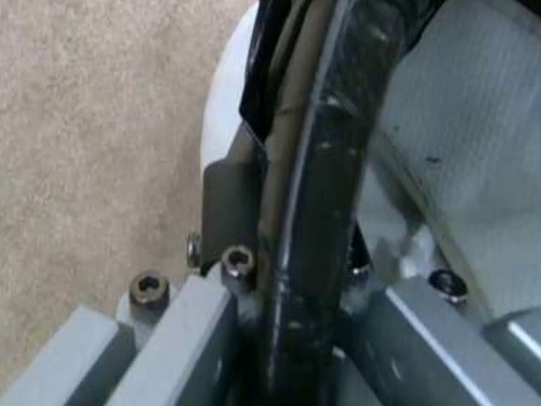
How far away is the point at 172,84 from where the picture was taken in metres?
0.383

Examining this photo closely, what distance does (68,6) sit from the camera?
0.354 m

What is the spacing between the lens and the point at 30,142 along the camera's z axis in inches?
13.07

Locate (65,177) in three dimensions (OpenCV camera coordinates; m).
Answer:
(-0.162, -0.015, 0.340)

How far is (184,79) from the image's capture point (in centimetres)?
38.8

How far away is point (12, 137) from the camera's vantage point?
1.074ft

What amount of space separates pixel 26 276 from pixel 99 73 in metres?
0.133

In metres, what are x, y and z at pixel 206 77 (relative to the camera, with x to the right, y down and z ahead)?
(-0.058, -0.085, 0.396)

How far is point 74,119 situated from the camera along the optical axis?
0.347 meters

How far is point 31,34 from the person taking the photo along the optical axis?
1.116ft

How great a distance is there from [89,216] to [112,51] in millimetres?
107

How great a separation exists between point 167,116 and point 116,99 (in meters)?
0.044

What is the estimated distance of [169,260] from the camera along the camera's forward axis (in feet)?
1.198

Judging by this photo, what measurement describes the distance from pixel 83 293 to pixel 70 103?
0.374 feet

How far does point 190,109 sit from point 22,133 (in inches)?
5.38

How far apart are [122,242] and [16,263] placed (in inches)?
3.08

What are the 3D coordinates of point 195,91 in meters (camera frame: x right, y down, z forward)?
(-0.067, -0.074, 0.390)

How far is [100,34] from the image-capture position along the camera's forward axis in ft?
1.190
